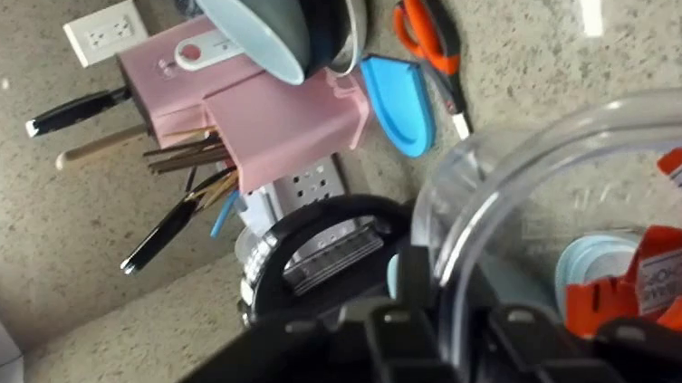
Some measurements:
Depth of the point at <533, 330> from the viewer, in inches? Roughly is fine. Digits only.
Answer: 5
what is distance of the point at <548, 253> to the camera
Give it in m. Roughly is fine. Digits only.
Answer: 0.55
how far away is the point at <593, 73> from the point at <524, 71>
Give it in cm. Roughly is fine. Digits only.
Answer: 7
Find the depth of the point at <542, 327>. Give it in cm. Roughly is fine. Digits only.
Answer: 13
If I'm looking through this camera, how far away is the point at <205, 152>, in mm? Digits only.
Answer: 747
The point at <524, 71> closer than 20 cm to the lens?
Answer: no
